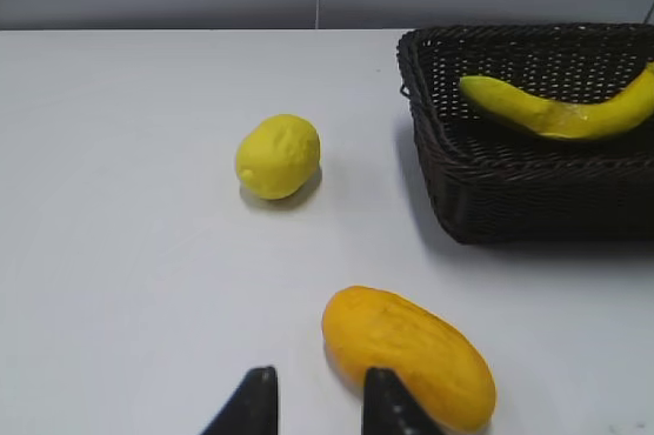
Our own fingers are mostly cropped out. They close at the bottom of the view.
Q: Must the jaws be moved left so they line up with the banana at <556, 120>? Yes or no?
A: no
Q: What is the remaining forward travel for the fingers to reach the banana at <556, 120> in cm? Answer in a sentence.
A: To be level with the banana at <556, 120>, the gripper must still advance 36.5cm.
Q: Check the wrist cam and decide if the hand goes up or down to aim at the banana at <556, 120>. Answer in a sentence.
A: From the wrist cam's viewpoint, getting the tool on the banana at <556, 120> means going up.
